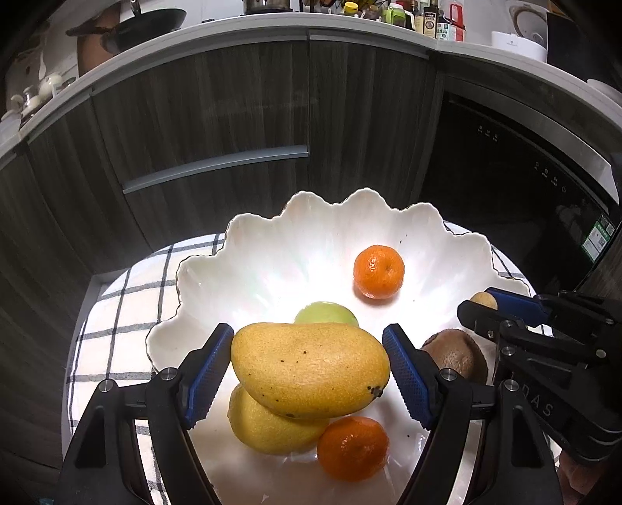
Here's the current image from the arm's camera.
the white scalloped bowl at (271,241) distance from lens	21.2cm
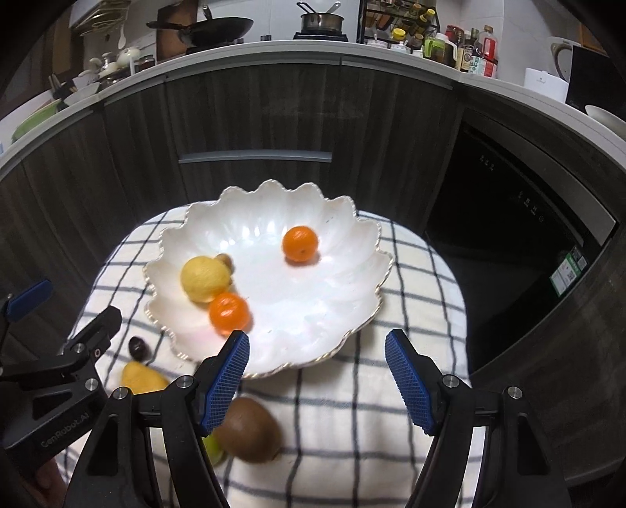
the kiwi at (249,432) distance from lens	15.5cm
